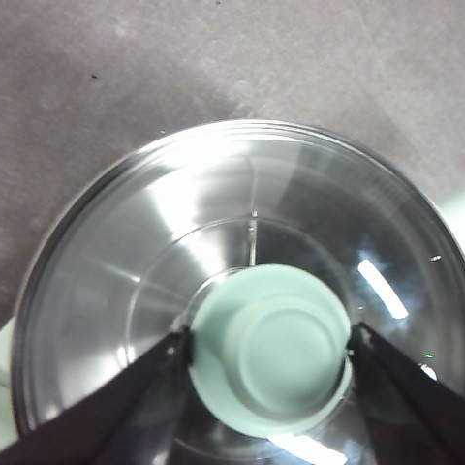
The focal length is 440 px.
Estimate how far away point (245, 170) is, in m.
0.165
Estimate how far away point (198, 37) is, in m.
0.317
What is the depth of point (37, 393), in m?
0.140
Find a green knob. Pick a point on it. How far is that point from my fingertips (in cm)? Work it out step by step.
Where the fingertips would meet: at (276, 338), depth ≈ 12.3 cm
Green knob: at (275, 349), depth ≈ 10.6 cm
Forward = object depth - fingertip depth = 10.6 - 12.3 = -1.7 cm
Right of the fingertips ≈ 0.0 cm
Down from the fingertips ≈ -0.1 cm
Distance = √(forward² + right² + down²) = √((-1.7)² + 0.0² + (-0.1)²) = 1.7 cm
